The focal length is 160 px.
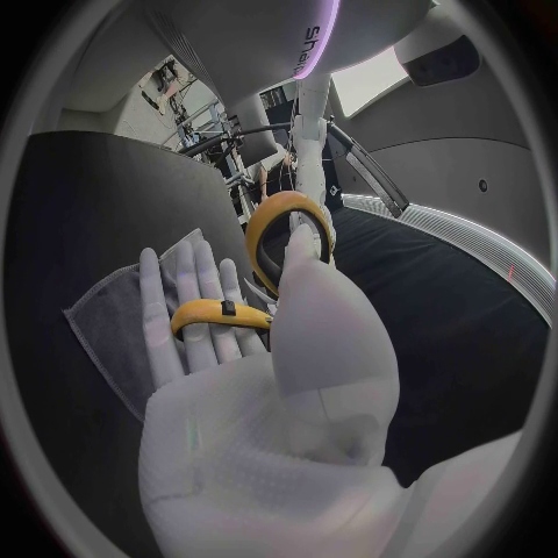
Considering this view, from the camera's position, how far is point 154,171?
0.698 feet

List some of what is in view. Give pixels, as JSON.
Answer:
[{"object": "scissors", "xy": [284, 220]}, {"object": "mat", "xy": [115, 316]}]

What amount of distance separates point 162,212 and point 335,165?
2657 millimetres

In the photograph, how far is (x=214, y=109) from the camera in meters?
0.98

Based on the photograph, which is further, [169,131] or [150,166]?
[169,131]

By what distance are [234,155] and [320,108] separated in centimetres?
108.8

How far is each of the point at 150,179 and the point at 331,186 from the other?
251.2cm

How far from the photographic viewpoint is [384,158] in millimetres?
1280

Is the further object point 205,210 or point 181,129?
point 181,129

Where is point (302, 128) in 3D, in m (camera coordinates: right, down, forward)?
(0.087, -0.386, 0.417)

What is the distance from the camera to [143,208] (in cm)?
18.0

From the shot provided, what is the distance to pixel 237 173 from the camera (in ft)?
3.92

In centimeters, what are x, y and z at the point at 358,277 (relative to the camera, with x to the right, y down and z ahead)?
(68.9, 0.2, 119.9)

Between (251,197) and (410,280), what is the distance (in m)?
1.79

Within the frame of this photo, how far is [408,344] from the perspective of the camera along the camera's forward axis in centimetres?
66.0

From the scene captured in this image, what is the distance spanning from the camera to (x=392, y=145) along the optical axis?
1.10 metres

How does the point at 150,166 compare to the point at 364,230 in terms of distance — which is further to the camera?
the point at 364,230

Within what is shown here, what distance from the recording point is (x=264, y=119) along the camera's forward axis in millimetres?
1106
